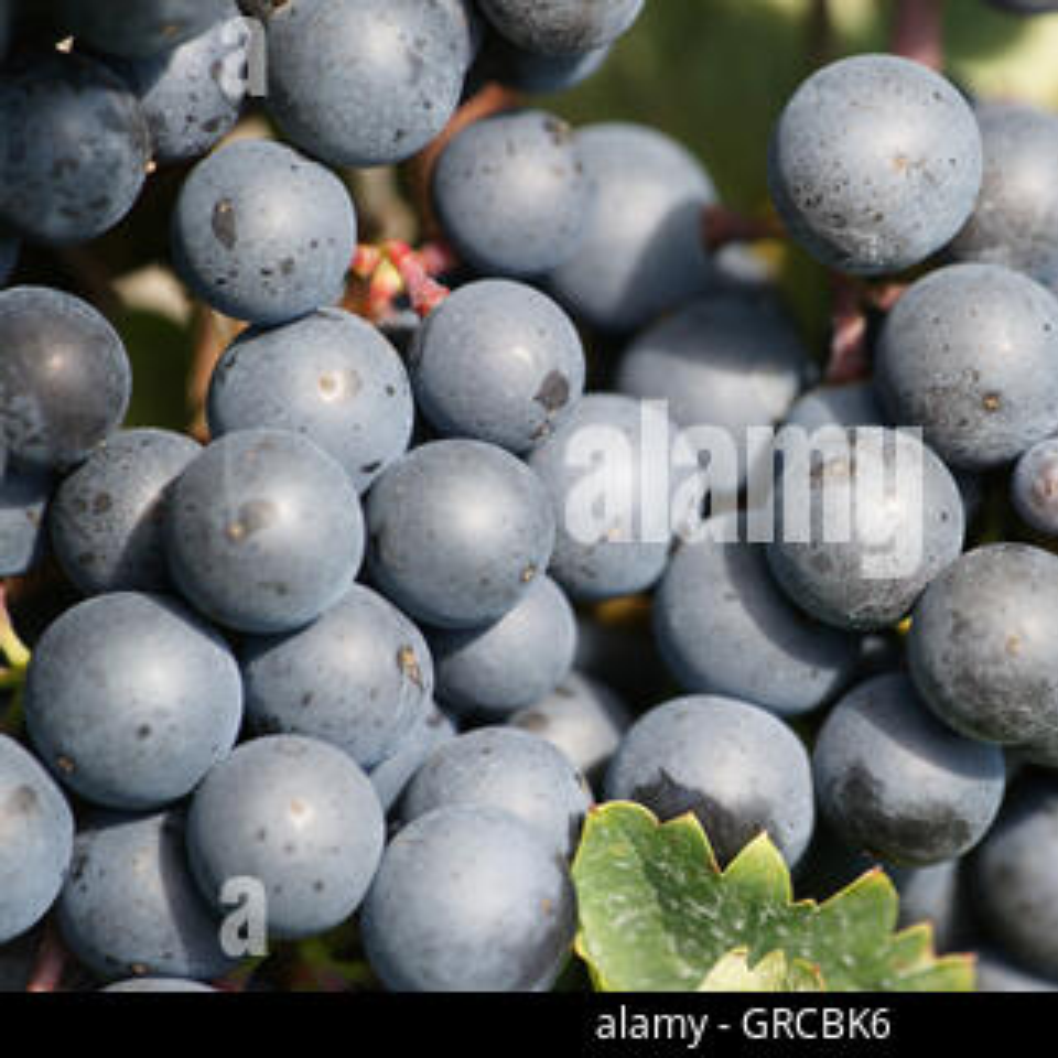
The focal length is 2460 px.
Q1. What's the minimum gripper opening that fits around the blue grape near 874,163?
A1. 1.4 centimeters.

